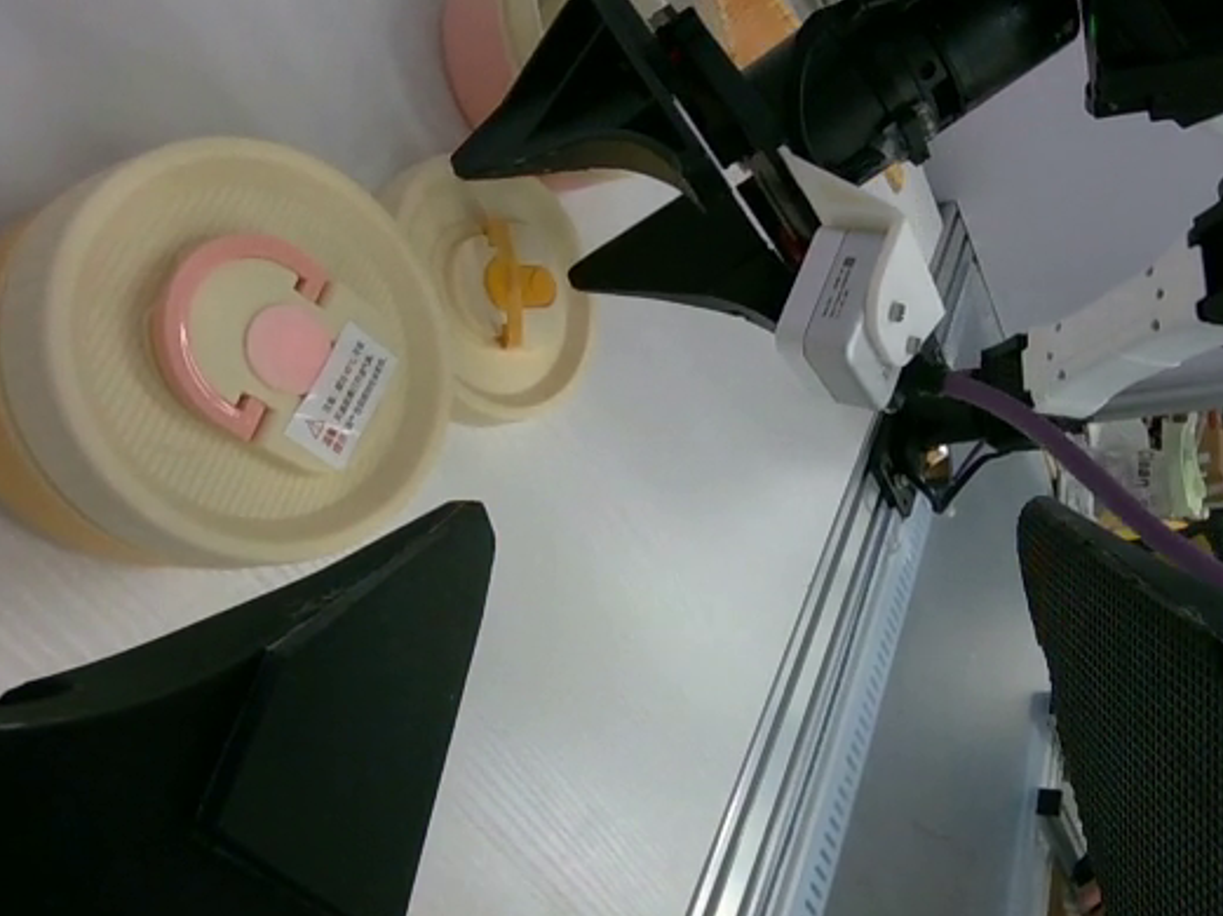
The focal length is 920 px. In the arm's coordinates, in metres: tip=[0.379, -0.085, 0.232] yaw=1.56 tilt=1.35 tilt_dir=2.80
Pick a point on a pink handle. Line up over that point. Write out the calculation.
Pink handle: at (240, 416)
Going straight down, the gripper lands at: (143, 596)
Gap right in the picture ≈ -0.011 m, ignoring height (the point only appears right of the landing spot because of the viewpoint)
Gap up in the picture ≈ 0.041 m
Picture right, in the arm's axes = (cos(yaw), sin(yaw)) = (cos(1.56), sin(1.56)) = (0.011, 1.000)
Picture up, in the arm's axes = (-sin(yaw), cos(yaw)) = (-1.000, 0.011)
Move = gap right × picture right + gap up × picture up = -0.011 × (0.011, 1.000) + 0.041 × (-1.000, 0.011) = (-0.041, -0.011) m
Goal = tip + move = (0.379, -0.085) + (-0.041, -0.011) = (0.338, -0.096) m
Length of the move = √((-0.041)² + (-0.011)²) = 0.042 m
Lined up before moving (within 0.02 m)? 0.042 ≥ 0.02, so no
